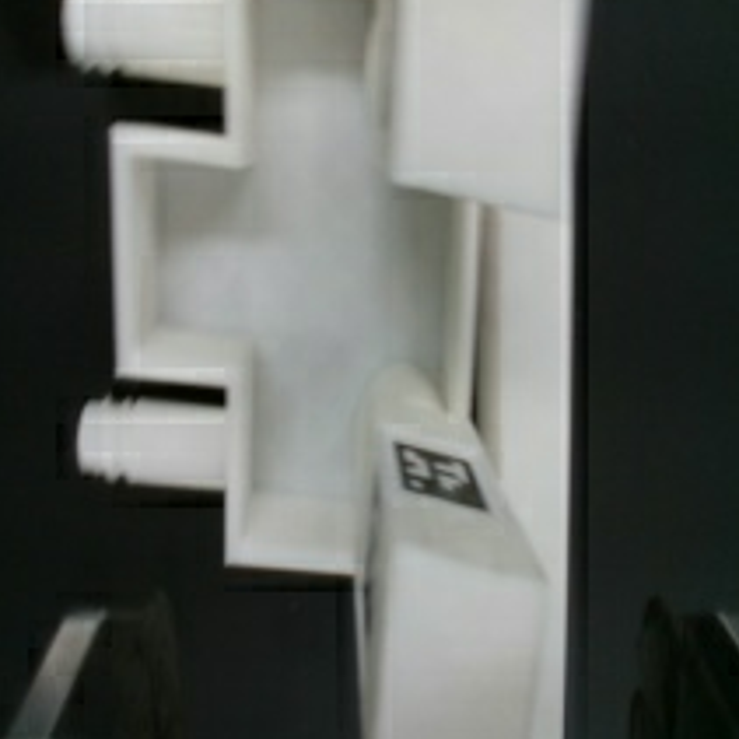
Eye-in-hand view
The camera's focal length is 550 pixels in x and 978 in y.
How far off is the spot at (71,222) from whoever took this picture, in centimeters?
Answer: around 18 cm
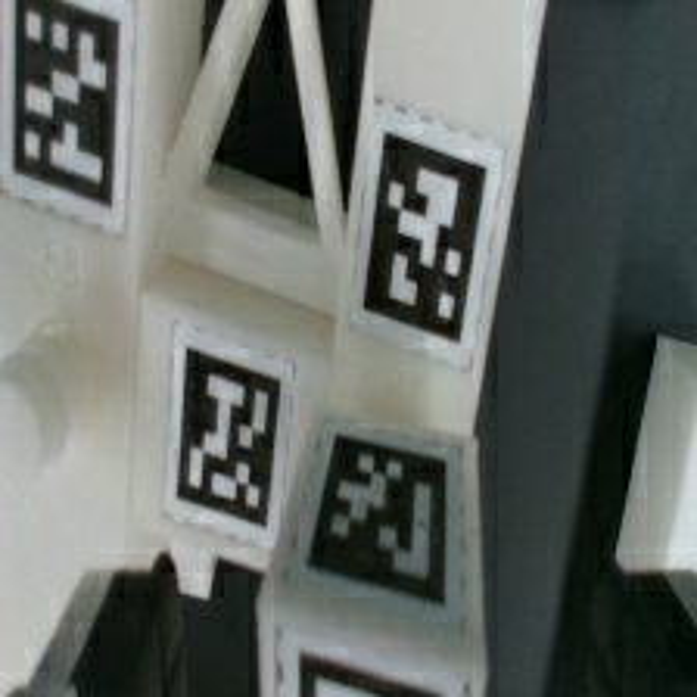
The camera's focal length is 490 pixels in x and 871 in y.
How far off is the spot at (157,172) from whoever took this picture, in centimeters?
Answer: around 10 cm
